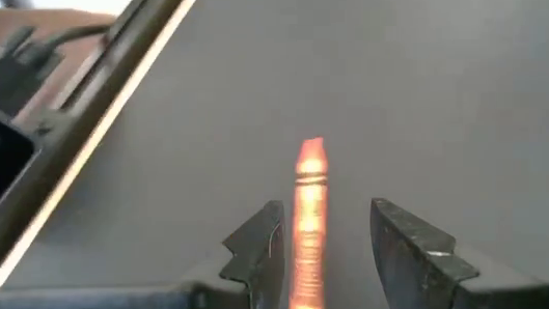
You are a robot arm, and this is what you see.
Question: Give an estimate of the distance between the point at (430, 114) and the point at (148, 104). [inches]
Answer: 5.6 inches

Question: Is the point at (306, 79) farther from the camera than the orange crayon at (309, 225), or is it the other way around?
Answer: the point at (306, 79)

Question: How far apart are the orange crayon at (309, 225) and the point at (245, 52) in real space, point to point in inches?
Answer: 4.1 inches

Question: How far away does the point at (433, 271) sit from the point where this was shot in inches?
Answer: 2.4 inches

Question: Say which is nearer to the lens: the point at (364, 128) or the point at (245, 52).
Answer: the point at (364, 128)

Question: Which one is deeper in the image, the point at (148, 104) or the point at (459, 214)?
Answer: the point at (148, 104)

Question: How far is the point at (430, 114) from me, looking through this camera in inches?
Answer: 6.3 inches

